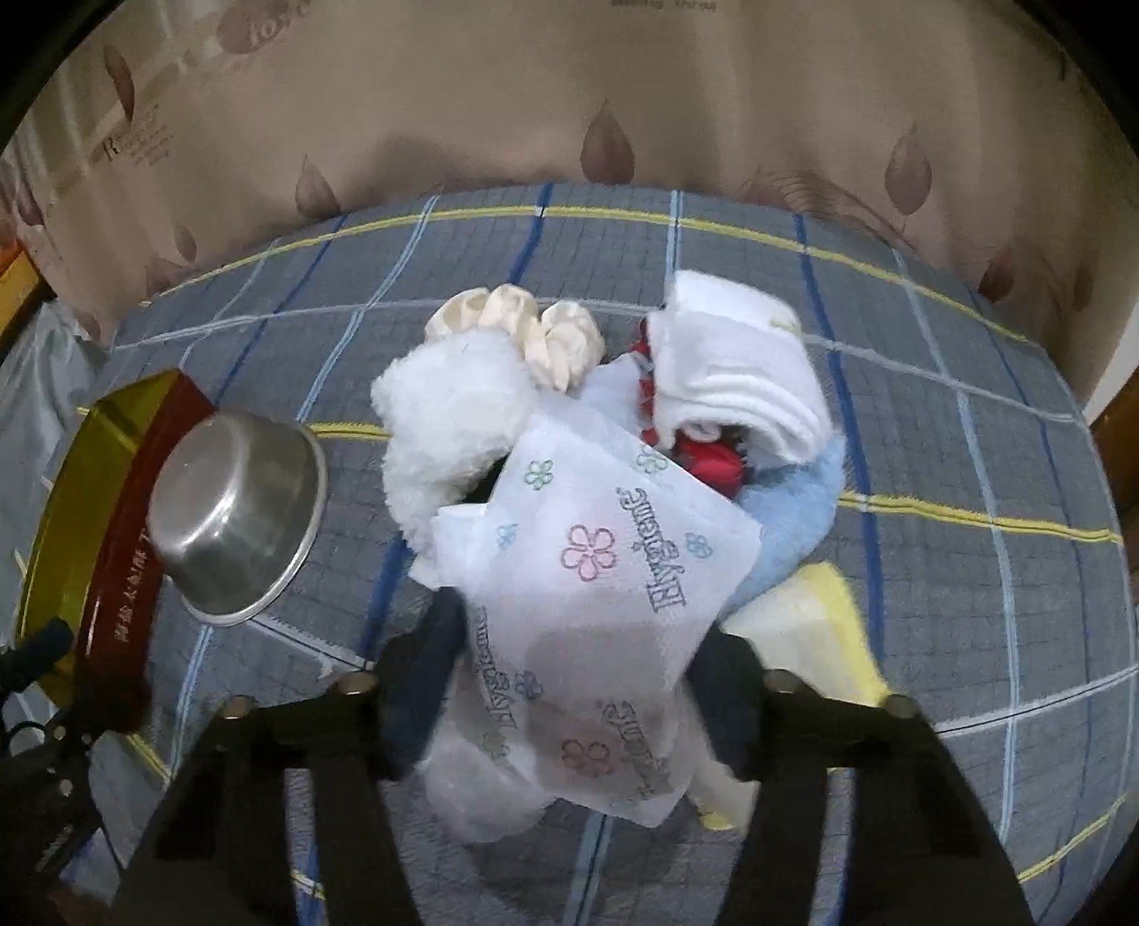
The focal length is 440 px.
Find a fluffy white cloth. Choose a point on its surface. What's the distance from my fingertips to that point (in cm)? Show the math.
Where the fingertips would meet: at (570, 604), depth ≈ 12.9 cm
Fluffy white cloth: at (456, 403), depth ≈ 12.4 cm
Ahead = object depth - fingertip depth = 12.4 - 12.9 = -0.5 cm
Right of the fingertips ≈ -3.3 cm
Down from the fingertips ≈ -6.0 cm
Total distance = √(ahead² + right² + down²) = √((-0.5)² + (-3.3)² + (-6.0)²) = 6.9 cm
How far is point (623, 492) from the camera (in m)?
0.105
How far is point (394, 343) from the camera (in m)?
0.249
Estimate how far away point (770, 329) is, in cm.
14.3
